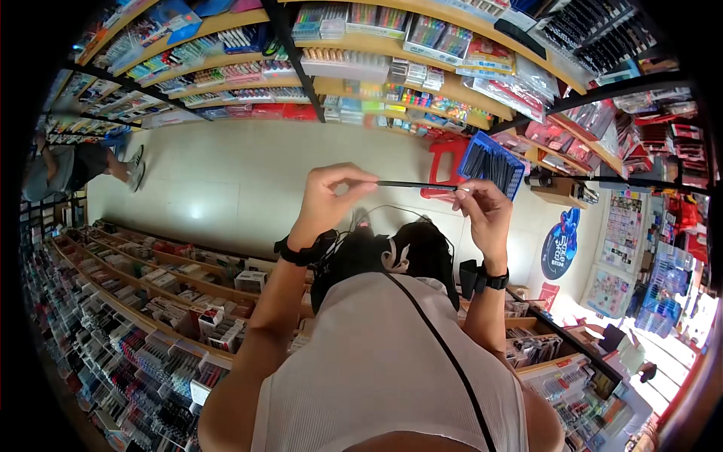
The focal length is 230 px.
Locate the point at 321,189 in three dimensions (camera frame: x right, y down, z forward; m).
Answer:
(-0.071, -0.068, 0.309)

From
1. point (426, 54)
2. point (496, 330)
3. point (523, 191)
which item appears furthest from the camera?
point (523, 191)

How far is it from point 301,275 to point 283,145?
1.169 m

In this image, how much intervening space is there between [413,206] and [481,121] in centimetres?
71.9

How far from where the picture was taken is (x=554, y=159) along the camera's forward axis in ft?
3.837

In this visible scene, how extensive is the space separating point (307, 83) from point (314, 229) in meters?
0.792

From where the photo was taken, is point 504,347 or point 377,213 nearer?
point 504,347

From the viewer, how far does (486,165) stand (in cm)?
99.7

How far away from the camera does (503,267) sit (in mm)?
331

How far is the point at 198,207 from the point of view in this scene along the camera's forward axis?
1388 millimetres

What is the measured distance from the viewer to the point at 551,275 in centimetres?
181.1

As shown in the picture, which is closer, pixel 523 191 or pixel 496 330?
pixel 496 330

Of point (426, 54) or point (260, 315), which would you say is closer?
point (260, 315)

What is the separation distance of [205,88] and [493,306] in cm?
138.4

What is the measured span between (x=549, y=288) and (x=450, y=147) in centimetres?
182.8

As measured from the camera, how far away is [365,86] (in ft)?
2.762

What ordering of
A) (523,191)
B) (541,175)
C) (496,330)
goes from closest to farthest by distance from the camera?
(496,330), (541,175), (523,191)

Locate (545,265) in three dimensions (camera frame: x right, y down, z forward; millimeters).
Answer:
(1651, 258, 1771)

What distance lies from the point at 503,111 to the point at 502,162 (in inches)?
12.17

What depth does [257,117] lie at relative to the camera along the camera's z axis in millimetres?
1131

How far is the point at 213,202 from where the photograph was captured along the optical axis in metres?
1.356

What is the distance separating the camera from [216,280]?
1.088 metres

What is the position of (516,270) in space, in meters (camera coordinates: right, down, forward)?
(1.227, 0.268, 1.718)
